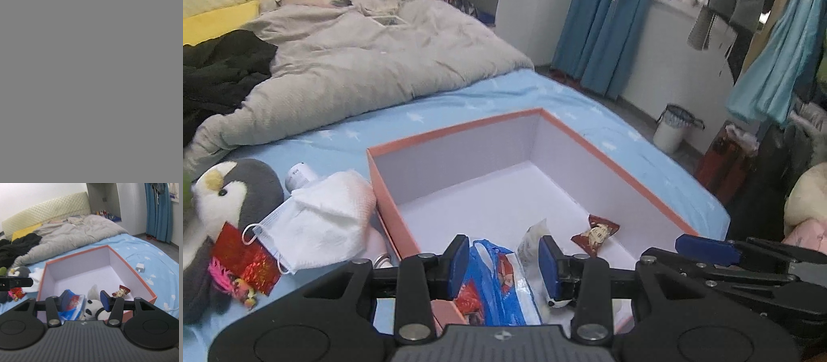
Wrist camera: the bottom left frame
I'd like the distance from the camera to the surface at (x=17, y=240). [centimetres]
90.2 centimetres
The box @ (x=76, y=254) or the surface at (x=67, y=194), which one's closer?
The box @ (x=76, y=254)
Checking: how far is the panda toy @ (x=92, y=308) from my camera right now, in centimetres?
27.9 centimetres
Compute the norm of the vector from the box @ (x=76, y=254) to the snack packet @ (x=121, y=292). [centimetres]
25.5 centimetres
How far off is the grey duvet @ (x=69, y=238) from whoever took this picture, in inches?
27.2 inches
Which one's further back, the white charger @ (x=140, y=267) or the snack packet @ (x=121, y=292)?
The white charger
